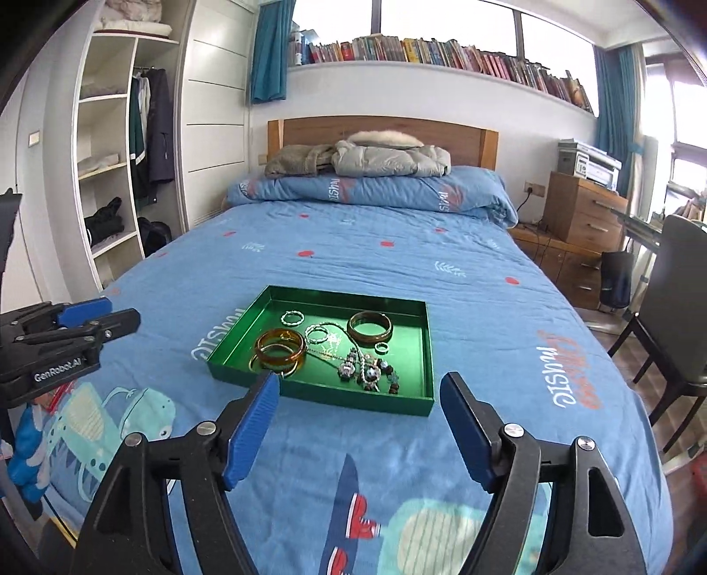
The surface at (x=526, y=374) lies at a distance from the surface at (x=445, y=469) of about 21.7 cm.
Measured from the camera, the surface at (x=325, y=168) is 130.3 cm away.
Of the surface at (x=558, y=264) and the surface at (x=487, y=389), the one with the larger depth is the surface at (x=558, y=264).
